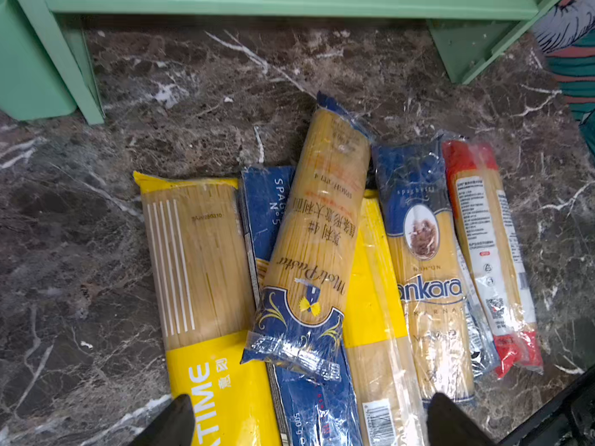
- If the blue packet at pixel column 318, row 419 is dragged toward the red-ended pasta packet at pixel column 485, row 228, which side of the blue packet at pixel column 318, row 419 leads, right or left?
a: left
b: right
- b: right
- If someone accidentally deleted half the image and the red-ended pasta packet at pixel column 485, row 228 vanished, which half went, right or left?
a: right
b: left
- a: right
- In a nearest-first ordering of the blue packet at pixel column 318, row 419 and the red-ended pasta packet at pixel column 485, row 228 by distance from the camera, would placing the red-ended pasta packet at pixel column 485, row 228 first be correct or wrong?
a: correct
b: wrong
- b: wrong
